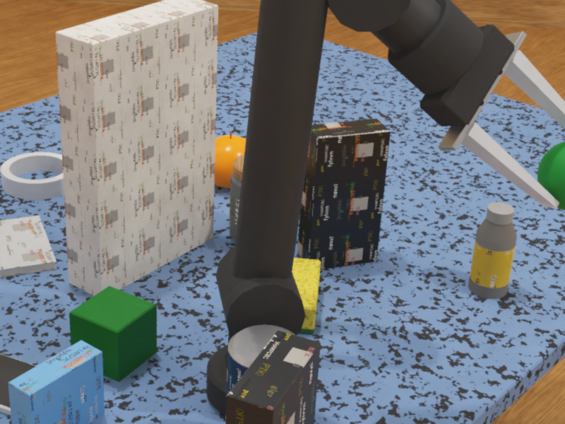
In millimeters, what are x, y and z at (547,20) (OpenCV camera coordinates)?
(1158, -837, 4548)

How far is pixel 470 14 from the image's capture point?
4543 mm

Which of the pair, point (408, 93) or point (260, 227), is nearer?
point (260, 227)

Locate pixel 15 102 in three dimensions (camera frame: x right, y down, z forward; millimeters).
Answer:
(-903, -372, 3525)

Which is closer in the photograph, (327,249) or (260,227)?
(260,227)

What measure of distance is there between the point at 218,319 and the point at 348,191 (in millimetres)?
213

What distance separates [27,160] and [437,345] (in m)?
0.639

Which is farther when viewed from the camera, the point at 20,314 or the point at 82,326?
the point at 20,314

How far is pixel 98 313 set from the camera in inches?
40.64

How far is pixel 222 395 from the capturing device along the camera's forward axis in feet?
3.230

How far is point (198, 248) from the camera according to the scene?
1.278 metres

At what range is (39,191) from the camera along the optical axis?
1.364m

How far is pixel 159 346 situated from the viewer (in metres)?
1.093

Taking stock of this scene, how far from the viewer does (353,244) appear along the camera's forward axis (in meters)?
1.246

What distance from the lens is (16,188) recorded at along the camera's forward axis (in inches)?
53.72

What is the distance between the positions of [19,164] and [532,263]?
0.694m

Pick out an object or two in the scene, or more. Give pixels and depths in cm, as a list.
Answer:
- block (116, 330): 100.8 cm

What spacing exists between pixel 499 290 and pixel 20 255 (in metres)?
0.560
